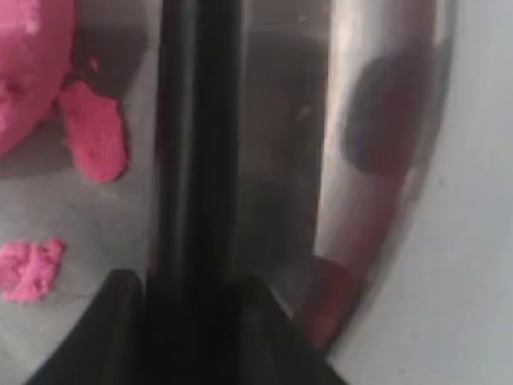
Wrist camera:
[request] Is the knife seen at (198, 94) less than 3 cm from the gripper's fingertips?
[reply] no
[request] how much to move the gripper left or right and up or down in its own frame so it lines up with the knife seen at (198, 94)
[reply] right by 0.1 cm, up by 4.7 cm
